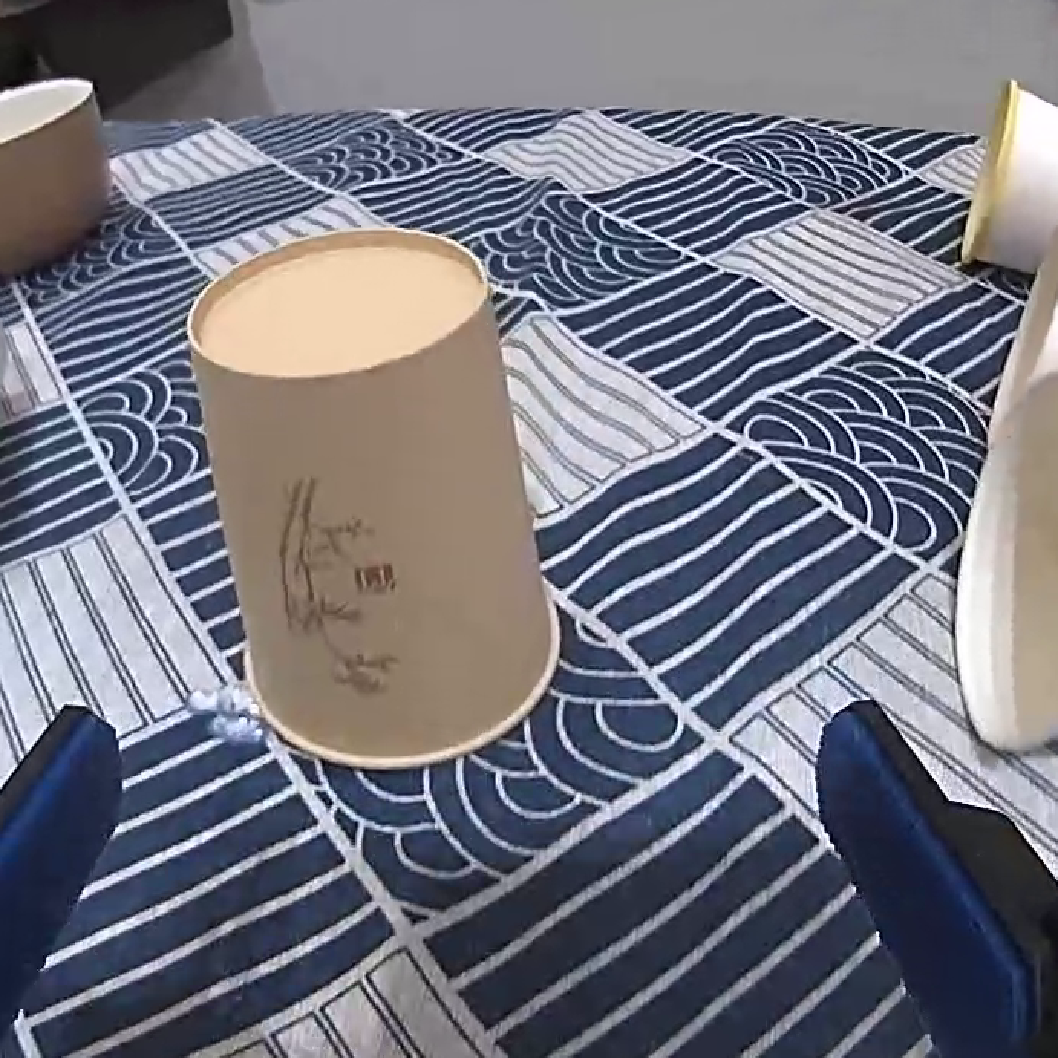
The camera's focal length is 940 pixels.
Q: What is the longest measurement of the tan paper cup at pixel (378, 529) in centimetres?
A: ~10.3 centimeters
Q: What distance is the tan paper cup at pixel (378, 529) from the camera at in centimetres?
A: ~15.0 centimeters
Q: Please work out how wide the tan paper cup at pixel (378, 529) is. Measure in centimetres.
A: ~5.3 centimeters
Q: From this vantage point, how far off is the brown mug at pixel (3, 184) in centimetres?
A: ~35.4 centimeters
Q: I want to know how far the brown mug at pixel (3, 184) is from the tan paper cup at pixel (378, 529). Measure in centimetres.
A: ~30.0 centimeters
